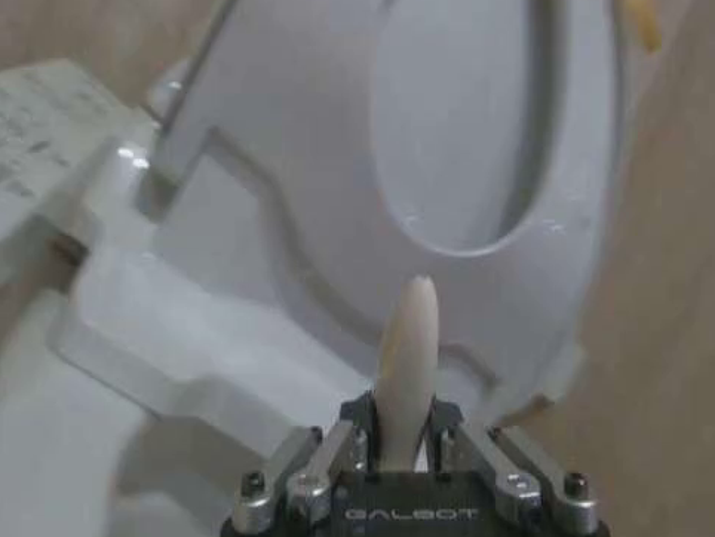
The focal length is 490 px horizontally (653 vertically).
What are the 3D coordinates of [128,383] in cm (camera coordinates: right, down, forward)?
(-15.7, 5.9, 33.7)

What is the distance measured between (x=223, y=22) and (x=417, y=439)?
0.27 meters

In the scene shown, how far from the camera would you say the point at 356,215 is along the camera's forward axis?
1.316ft

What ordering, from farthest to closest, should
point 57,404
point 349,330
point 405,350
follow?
point 349,330 → point 57,404 → point 405,350

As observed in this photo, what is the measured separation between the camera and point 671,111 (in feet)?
2.83

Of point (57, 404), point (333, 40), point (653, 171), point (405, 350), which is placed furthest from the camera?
point (653, 171)

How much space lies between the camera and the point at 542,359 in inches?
18.17

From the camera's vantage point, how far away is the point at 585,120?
0.48m

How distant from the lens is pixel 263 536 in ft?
0.39

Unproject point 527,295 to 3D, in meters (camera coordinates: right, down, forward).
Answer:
(0.157, 0.019, 0.442)

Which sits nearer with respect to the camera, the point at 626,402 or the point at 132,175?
the point at 132,175

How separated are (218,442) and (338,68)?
8.72 inches

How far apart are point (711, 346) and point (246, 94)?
0.66 m

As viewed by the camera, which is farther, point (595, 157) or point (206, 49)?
point (595, 157)

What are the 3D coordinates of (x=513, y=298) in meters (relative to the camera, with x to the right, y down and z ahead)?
(0.143, 0.021, 0.438)

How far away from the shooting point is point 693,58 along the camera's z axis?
0.88 m

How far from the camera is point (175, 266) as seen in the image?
0.39 metres

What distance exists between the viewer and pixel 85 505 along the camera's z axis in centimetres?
28.5

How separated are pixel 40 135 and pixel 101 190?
3.03 inches

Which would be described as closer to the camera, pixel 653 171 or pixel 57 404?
pixel 57 404

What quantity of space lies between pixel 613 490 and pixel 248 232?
0.58 meters

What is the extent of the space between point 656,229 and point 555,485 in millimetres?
804

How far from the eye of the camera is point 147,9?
622 mm
